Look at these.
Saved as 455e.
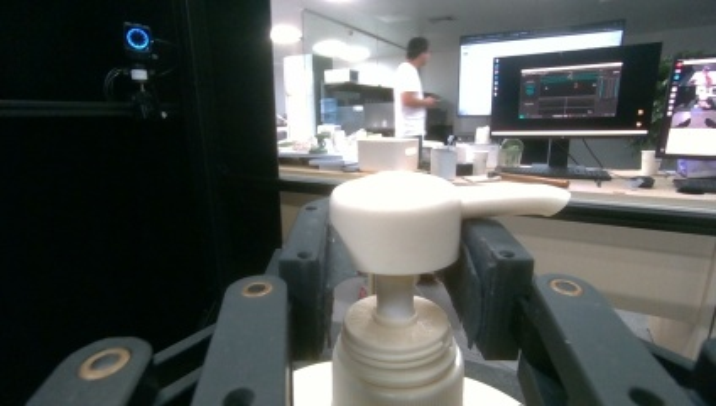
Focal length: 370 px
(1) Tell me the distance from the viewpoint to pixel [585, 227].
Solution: Approximately 1.30m.
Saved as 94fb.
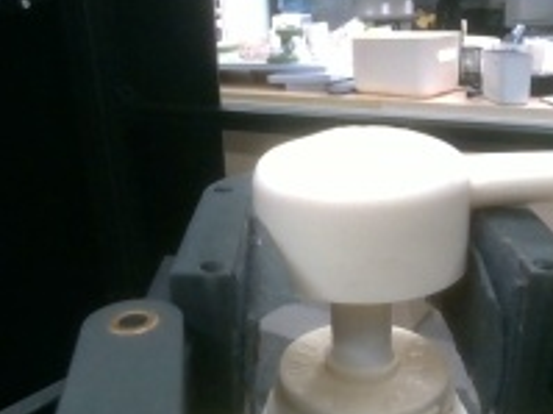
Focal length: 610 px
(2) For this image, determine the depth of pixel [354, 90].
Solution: Approximately 1.58m.
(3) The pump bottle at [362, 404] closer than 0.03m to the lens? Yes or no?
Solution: No.
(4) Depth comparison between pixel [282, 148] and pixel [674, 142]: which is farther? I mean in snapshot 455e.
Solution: Pixel [282, 148].
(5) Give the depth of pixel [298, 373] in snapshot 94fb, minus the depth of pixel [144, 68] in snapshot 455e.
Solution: -1.03m.
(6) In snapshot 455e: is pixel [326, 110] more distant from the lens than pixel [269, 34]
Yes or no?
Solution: Yes.
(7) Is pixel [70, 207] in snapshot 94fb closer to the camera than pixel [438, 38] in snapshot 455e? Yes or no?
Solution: Yes.
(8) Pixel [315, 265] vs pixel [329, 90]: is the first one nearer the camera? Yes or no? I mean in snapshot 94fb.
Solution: Yes.
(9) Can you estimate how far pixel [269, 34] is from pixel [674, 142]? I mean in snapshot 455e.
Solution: Approximately 1.54m.
